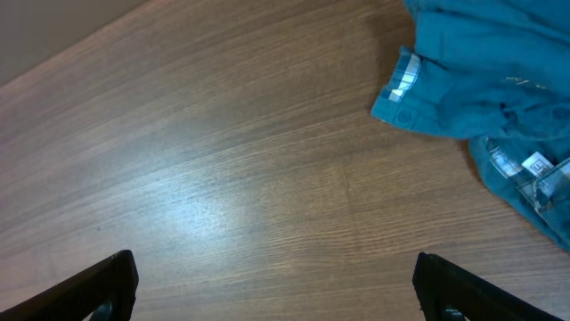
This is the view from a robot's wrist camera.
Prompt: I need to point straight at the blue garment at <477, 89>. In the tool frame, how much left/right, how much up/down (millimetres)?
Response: right 165, then up 24

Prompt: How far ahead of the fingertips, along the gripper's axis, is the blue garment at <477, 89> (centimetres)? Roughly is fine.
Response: 18

